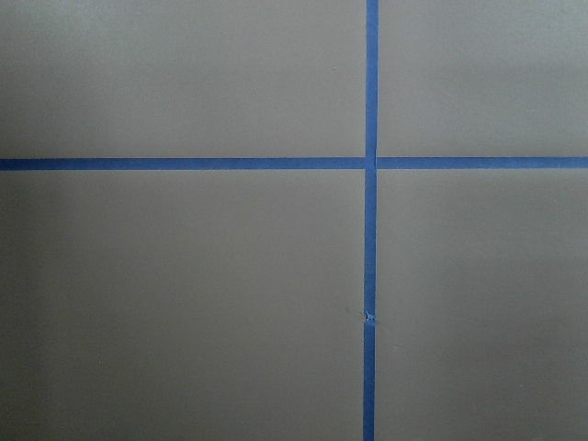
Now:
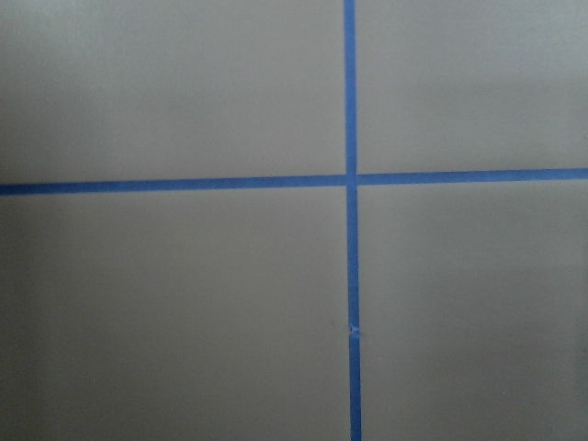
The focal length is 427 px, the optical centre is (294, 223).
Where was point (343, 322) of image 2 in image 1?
[358, 309]
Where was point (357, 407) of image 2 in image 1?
[370, 397]
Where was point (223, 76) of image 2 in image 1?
[240, 51]
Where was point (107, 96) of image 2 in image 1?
[118, 69]
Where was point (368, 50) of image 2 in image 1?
[392, 28]
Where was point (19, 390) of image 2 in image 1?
[21, 374]
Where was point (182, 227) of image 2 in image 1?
[193, 208]
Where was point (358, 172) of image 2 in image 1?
[378, 155]
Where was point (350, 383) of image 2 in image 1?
[364, 373]
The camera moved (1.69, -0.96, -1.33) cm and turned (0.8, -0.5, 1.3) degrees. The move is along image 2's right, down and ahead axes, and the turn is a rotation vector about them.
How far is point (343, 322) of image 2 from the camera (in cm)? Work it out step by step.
Match in image 1: (358, 309)
Lens distortion: small
With the camera's turn undone = (358, 309) rotated by (-0.8, 0.5, -1.3) degrees = (364, 314)
Parallax in x = 364 - 343 = 21 px
Pixels from centre = 364 - 294 = 70 px
Depth = (focal length * move right - pixels from centre * move ahead) / parallax = (427 * 1.69 - 70 * (-1.33)) / 21 = (721.63 - (-93.1)) / 21 = 814.73 / 21 = 38.8 cm
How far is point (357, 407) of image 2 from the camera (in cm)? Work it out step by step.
Match in image 1: (370, 397)
Lens distortion: small
With the camera's turn undone = (370, 397) rotated by (-0.8, 0.5, -1.3) degrees = (378, 402)
Parallax in x = 378 - 357 = 21 px
Pixels from centre = 378 - 294 = 84 px
Depth = (focal length * move right - pixels from centre * move ahead) / parallax = (427 * 1.69 - 84 * (-1.33)) / 21 = (721.63 - (-111.72)) / 21 = 833.35 / 21 = 39.7 cm
